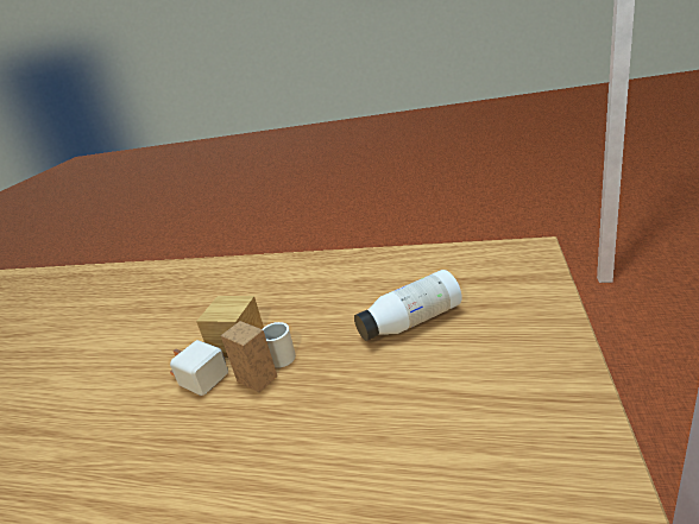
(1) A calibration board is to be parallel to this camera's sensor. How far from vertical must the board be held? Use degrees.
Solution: Around 29 deg
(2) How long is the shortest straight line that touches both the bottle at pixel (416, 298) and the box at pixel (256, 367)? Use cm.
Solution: Around 9.6 cm
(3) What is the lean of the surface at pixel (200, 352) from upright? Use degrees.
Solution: Around 90 deg
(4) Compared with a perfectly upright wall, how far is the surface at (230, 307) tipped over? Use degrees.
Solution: Around 90 deg
